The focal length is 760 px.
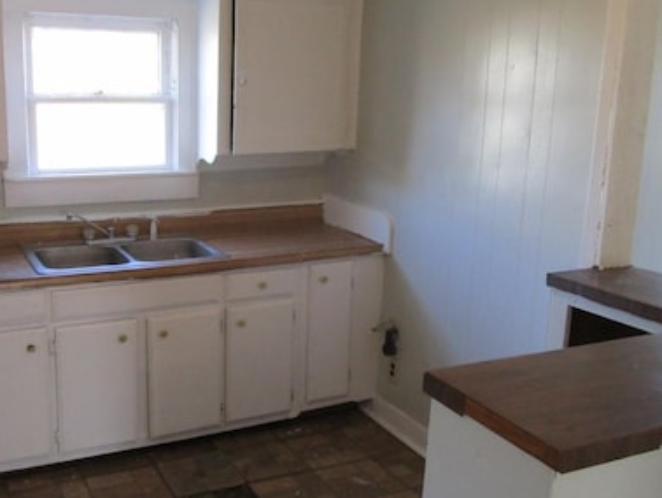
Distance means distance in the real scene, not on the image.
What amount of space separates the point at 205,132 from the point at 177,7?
1.93 feet

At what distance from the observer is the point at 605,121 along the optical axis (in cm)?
241

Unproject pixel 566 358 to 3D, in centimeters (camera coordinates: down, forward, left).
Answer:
(19, 139, -42)

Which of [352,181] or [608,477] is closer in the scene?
[608,477]

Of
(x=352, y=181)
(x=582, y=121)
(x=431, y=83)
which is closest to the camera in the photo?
(x=582, y=121)

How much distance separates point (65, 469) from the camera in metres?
3.06

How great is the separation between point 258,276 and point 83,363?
812mm

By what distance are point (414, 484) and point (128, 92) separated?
6.98 feet

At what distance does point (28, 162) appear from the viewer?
10.7ft

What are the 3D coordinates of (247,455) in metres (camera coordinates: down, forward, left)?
(0.88, 3.26, 0.36)

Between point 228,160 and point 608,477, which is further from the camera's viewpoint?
point 228,160

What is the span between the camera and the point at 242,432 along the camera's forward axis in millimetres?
3447

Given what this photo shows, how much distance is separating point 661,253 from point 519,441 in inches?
155

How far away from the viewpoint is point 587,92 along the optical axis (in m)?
2.48

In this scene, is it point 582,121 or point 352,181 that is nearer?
point 582,121

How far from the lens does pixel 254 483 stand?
305 centimetres

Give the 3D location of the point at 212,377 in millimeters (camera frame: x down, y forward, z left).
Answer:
(553, 3270, 510)

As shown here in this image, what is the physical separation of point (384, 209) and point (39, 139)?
158 centimetres

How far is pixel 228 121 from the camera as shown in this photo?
3.37 metres

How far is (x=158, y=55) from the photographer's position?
352cm

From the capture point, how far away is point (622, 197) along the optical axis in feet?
7.99

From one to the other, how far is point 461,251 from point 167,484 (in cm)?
149

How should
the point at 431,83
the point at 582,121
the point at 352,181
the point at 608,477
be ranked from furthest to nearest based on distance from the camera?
1. the point at 352,181
2. the point at 431,83
3. the point at 582,121
4. the point at 608,477
